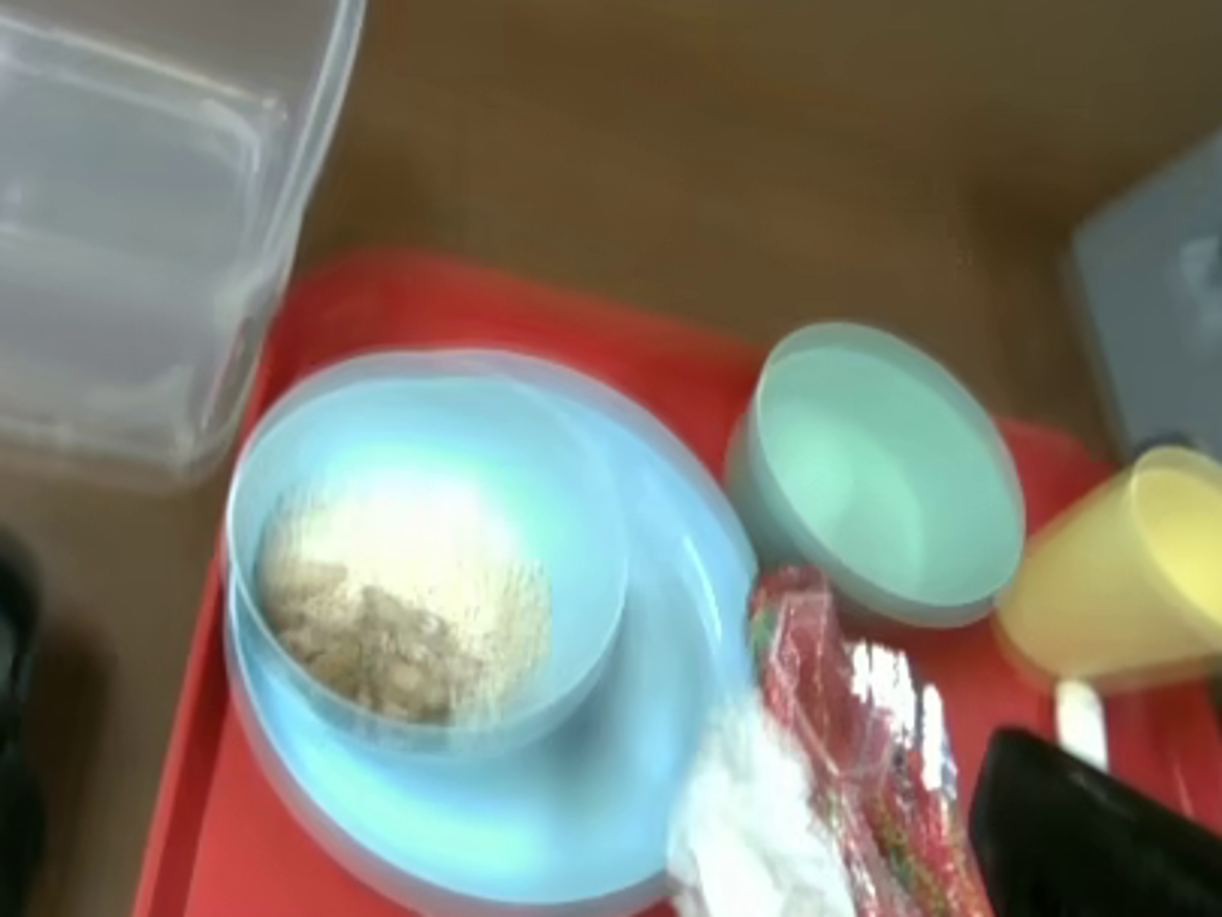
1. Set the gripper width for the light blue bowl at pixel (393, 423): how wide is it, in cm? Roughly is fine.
12 cm
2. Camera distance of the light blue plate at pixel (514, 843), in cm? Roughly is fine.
29 cm
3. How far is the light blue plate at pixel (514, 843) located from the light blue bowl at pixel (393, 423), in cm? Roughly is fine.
14 cm
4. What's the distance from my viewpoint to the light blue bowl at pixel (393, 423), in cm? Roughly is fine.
33 cm
